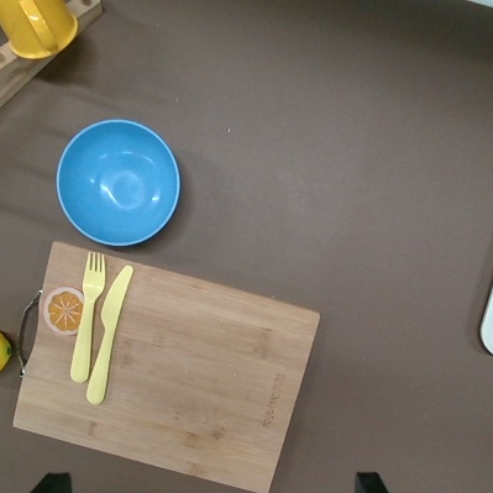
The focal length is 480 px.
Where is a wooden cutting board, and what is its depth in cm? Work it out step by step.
Pixel: (205, 384)
Edges: (35, 334), (294, 404)
Apparent span = sqrt((294 - 35)^2 + (404 - 334)^2) = 268 px
Physical span ≈ 32.5 cm
Distance = focal length * physical span / apparent span = 480 * 32.5 / 268 = 58.2 cm
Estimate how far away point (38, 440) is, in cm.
60.3
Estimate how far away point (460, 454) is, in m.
0.60
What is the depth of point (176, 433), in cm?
58.8
